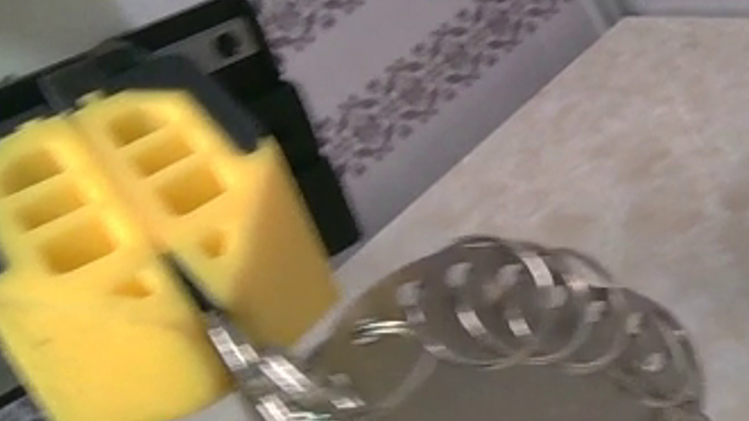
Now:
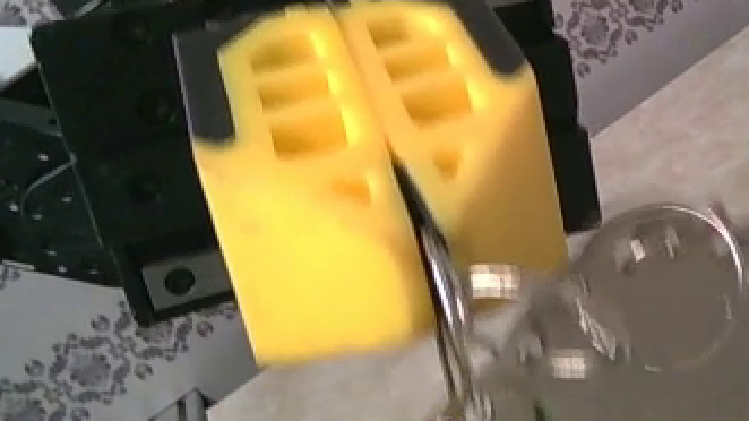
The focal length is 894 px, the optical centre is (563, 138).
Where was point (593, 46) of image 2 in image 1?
[414, 107]
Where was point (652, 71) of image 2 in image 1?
[474, 125]
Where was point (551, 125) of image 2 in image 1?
moved
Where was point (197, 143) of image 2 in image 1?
moved
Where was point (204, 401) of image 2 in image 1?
out of view
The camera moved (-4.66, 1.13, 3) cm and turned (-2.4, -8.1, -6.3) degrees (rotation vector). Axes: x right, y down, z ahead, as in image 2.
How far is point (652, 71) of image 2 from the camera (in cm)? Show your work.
Same point in image 1: (474, 125)
Lens distortion: small
Without the rotation = (474, 125) rotated by (2.4, 8.1, 6.3) degrees = (604, 85)
Disparity in x = 604 - 652 = -48 px
Pixels from centre = 604 - 563 = 41 px
Depth = (focal length × move right - pixels from centre × move ahead) / disparity = (894 × (-4.66) - 41 × 3) / (-48) = (-4166.04 - 123) / (-48) = -4289.04 / (-48) = 89.4 cm
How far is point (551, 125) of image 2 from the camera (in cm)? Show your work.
Same point in image 1: it moved, so can't triangulate
Depth by eye ≈ 19.3 cm
